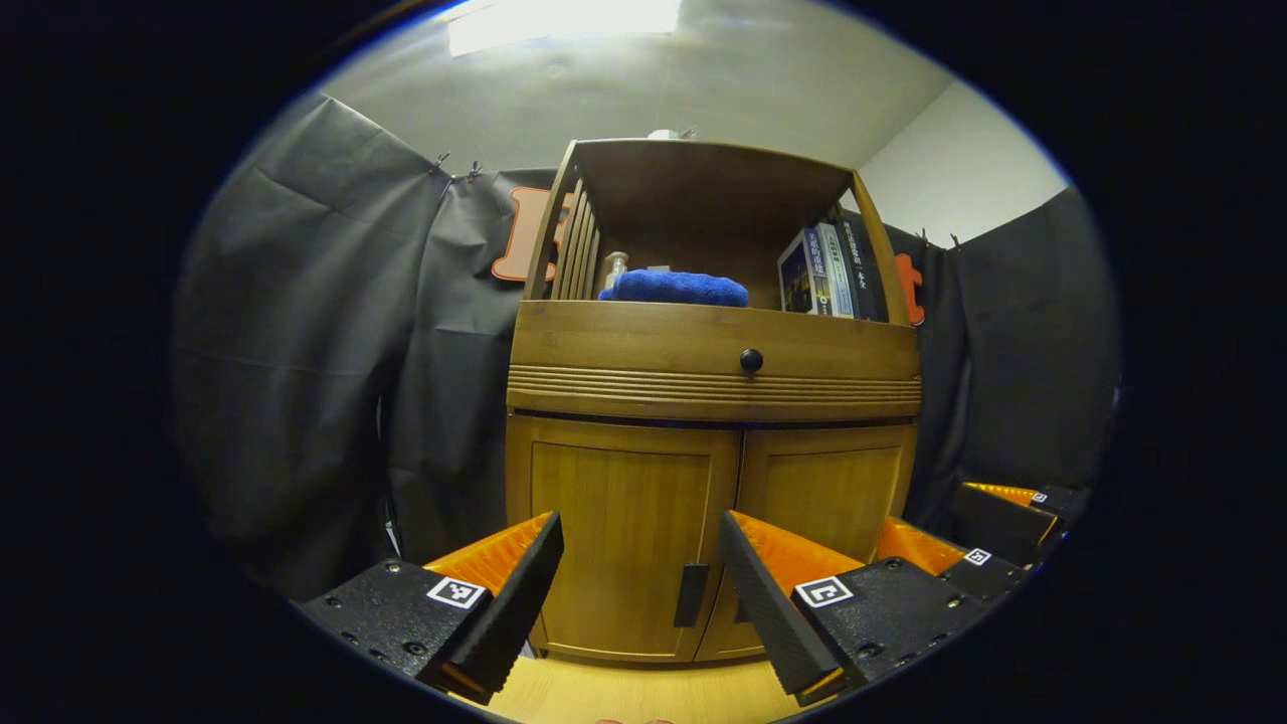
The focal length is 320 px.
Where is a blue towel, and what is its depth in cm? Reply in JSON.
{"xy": [681, 288], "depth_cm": 38.4}
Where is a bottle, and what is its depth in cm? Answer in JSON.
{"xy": [618, 257], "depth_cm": 61.4}
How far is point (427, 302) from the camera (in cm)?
62.7
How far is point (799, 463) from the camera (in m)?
0.32
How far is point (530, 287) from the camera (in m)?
0.40
